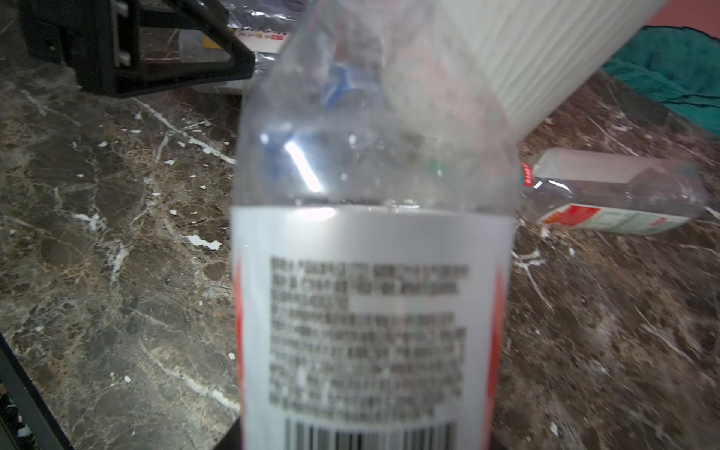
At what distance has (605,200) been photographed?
0.721 feet

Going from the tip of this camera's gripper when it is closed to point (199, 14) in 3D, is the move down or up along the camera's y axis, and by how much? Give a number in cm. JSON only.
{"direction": "up", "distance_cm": 15.8}

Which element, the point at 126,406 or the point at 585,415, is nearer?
the point at 126,406

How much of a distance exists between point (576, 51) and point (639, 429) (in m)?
0.29

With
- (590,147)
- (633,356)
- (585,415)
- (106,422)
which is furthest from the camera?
(590,147)

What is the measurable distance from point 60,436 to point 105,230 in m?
0.14

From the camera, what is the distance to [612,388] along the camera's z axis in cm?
21.4

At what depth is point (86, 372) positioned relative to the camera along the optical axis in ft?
0.59

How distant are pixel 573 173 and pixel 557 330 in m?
0.13

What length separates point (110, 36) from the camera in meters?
0.12

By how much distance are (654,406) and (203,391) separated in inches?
14.41

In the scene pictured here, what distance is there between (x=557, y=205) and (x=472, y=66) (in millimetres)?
136

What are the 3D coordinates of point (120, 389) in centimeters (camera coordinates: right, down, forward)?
(-16.9, 10.5, 18.0)

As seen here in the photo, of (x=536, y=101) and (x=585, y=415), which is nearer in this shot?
(x=585, y=415)

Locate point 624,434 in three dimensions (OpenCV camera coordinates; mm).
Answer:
(216, 151, 202)

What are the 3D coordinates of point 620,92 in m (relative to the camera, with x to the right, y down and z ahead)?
(0.391, -0.195, 0.374)

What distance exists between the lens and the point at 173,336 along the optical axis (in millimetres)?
195

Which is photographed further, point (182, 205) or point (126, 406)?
point (182, 205)

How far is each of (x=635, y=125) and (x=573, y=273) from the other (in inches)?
10.33

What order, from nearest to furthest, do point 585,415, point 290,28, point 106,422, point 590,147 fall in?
point 106,422, point 585,415, point 290,28, point 590,147

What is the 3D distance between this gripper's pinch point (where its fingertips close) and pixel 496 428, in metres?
0.17

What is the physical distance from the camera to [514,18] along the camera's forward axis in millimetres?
177

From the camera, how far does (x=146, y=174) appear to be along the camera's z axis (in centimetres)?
24.6

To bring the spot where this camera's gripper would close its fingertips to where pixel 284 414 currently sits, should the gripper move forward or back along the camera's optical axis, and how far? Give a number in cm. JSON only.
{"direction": "back", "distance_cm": 3.8}

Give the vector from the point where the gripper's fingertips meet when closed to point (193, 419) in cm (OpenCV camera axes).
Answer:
(-11.4, 7.3, 8.3)

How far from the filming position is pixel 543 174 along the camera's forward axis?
229mm

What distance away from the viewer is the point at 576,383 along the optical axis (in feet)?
0.70
